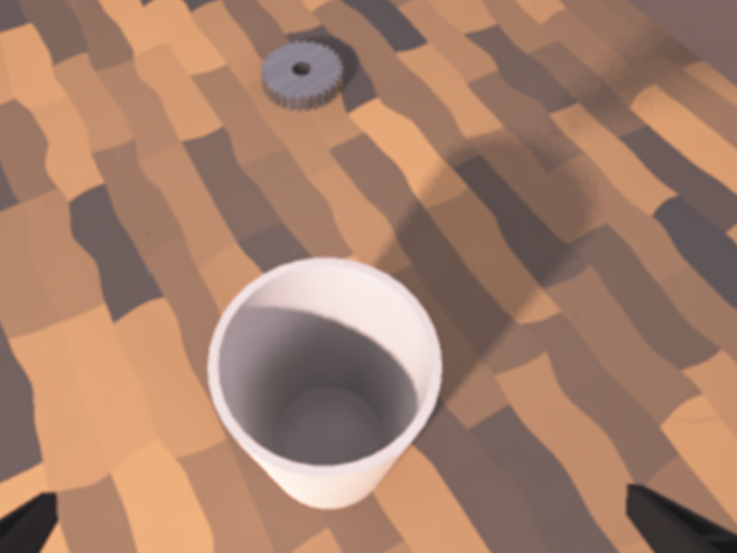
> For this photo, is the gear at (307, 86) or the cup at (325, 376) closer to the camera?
The cup is in front.
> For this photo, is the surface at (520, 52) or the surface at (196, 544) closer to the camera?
The surface at (196, 544) is in front.
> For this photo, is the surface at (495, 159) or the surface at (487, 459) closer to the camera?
The surface at (487, 459) is in front.
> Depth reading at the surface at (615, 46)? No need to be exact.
About 420 mm from the camera.
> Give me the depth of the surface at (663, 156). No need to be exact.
It's 379 mm away.
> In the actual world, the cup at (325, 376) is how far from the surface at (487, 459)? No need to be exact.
Straight line: 72 mm.
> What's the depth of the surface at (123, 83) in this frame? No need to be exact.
Its depth is about 396 mm.
